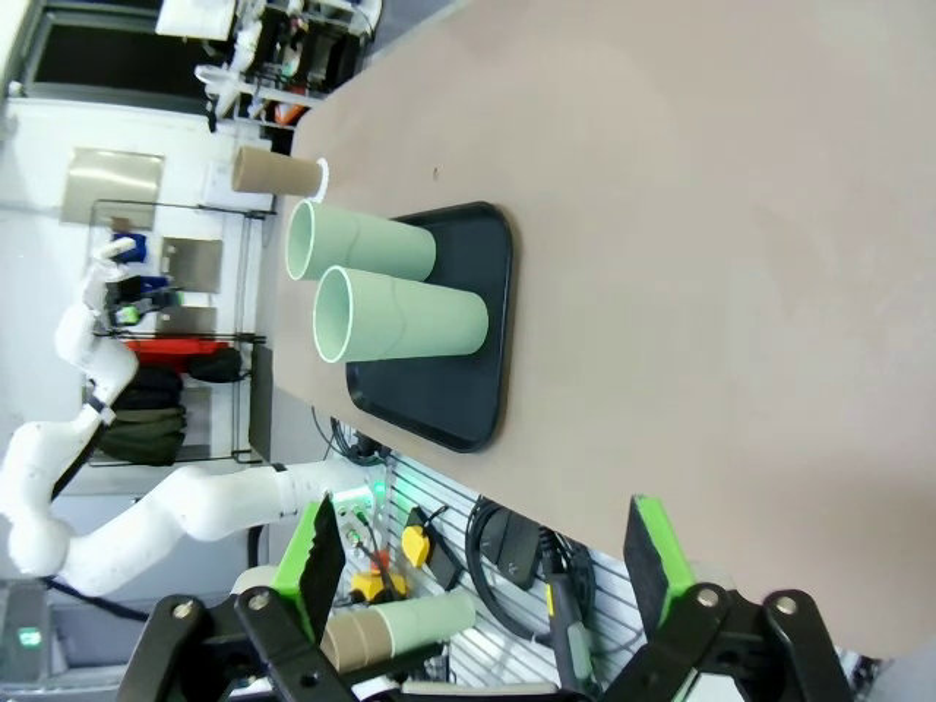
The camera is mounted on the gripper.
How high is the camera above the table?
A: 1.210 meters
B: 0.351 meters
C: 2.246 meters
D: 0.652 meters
B
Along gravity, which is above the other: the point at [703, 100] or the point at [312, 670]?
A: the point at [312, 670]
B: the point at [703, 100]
A
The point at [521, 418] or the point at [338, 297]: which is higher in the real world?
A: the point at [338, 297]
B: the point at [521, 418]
A
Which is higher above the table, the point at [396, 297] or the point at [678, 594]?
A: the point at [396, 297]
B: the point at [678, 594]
B
